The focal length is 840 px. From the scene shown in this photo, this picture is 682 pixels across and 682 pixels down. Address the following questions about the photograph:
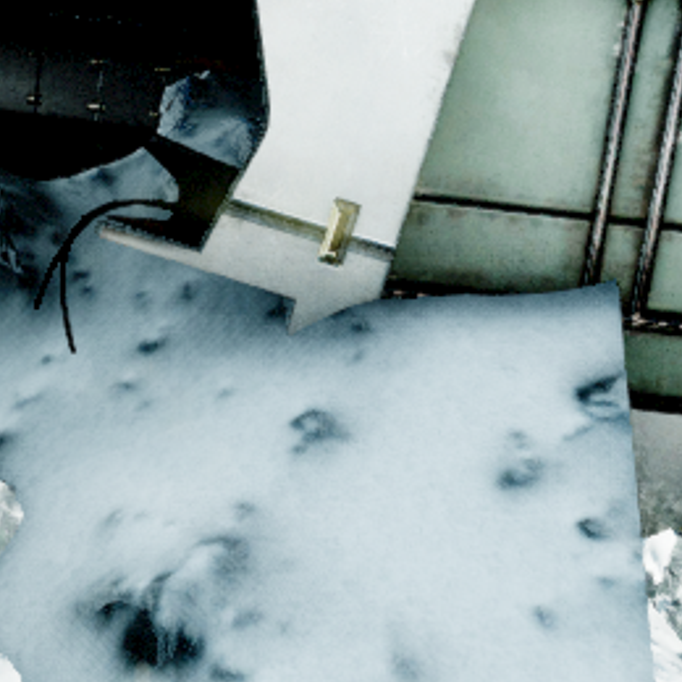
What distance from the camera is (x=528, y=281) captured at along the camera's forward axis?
3668 mm

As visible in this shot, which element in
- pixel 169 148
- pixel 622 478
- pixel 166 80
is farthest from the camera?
pixel 166 80

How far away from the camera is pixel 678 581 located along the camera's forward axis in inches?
137

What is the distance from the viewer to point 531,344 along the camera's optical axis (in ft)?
11.1

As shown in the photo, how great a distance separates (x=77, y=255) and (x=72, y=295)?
0.94 feet

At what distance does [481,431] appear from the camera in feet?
9.63

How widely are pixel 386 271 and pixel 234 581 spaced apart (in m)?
1.62

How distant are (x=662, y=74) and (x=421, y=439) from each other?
1872 mm

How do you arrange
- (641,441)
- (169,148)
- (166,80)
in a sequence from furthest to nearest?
(166,80) → (641,441) → (169,148)

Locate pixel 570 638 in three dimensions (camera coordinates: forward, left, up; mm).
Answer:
(2229, -576, -763)

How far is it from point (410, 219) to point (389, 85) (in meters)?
0.55

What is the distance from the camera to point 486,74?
11.5ft

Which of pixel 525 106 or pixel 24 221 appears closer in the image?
pixel 525 106

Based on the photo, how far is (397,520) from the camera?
263 centimetres

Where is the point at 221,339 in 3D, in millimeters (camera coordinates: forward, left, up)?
(3585, 528, 7)

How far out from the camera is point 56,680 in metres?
2.37

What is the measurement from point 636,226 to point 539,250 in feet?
1.36

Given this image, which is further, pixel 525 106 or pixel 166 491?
pixel 525 106

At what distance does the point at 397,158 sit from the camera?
3.49 metres

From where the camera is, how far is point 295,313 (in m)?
3.49

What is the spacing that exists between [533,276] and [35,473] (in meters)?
2.22

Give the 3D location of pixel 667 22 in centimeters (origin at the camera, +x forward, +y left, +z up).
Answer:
(356, -130, 129)

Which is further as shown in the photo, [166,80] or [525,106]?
[166,80]
